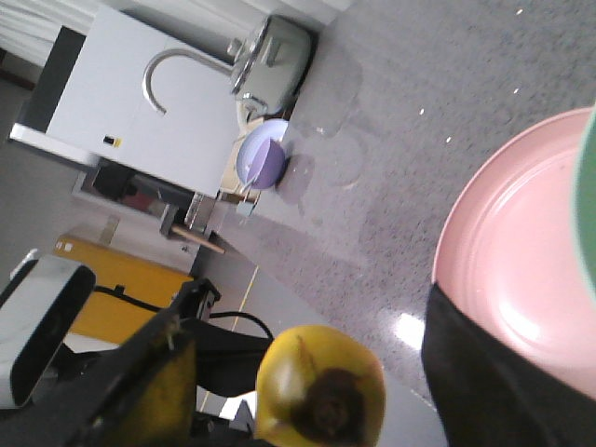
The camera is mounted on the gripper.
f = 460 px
1. Relative to my gripper, is the pink plate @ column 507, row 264 on the left or the right?
Options: right | left
right
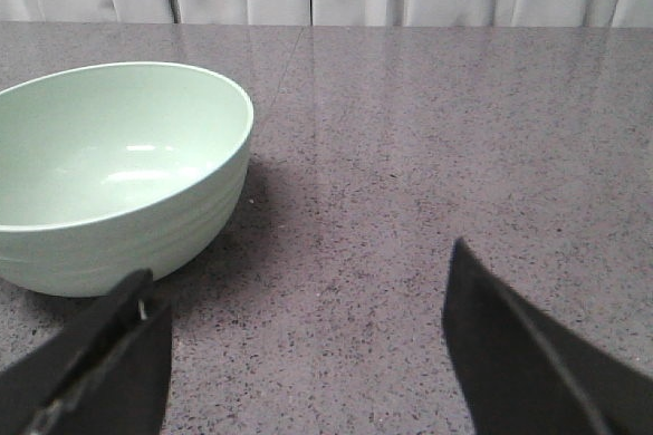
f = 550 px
2. Relative to my gripper, is the bowl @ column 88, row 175 on the left or the right?
Options: left | right
left
